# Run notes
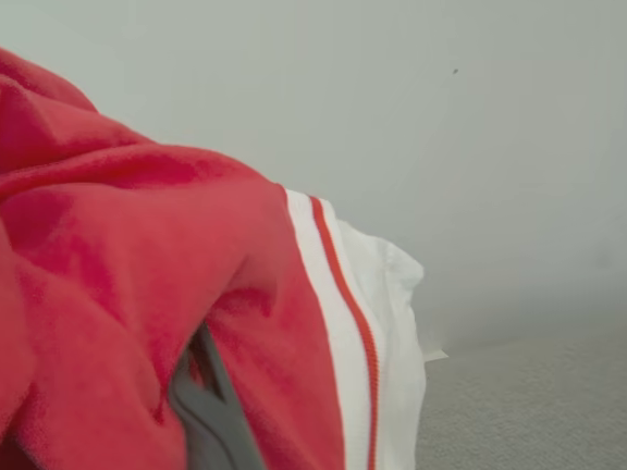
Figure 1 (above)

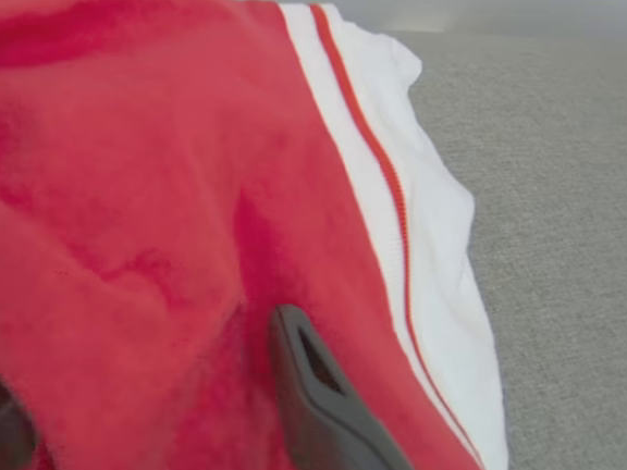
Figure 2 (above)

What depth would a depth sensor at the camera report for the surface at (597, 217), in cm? ~23 centimetres
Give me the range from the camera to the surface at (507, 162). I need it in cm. ~23 centimetres
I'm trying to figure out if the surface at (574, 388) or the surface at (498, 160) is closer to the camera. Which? the surface at (574, 388)
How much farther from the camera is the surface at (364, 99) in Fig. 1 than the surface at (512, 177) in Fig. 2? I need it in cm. 32 centimetres
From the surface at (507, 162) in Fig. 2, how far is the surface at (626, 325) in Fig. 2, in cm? ~7 centimetres
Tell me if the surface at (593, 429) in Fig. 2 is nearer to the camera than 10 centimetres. no
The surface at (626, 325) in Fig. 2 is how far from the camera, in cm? ~20 centimetres
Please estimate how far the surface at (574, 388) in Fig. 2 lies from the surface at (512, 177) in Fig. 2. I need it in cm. ~8 centimetres
